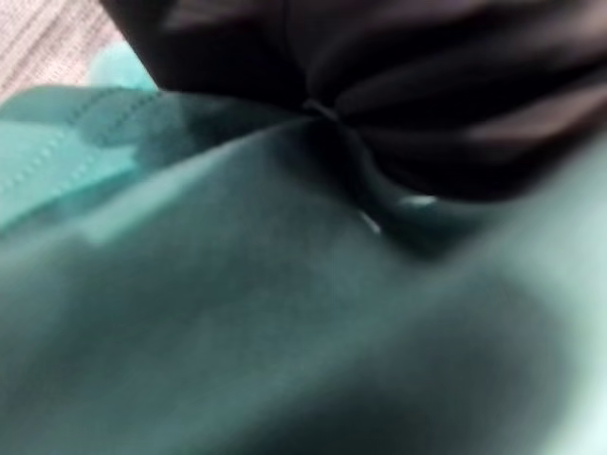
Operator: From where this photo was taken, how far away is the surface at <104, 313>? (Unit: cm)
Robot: 6.7
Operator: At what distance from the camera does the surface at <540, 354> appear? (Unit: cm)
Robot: 5.1
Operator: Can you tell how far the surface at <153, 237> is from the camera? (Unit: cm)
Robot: 7.3
